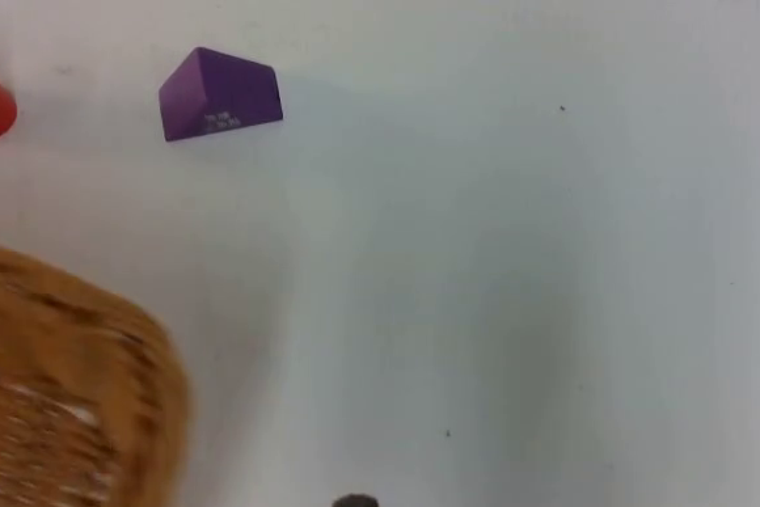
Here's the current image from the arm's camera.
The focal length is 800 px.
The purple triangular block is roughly 4 cm across.
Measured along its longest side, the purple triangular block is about 6 cm.
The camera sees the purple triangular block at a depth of 37 cm.
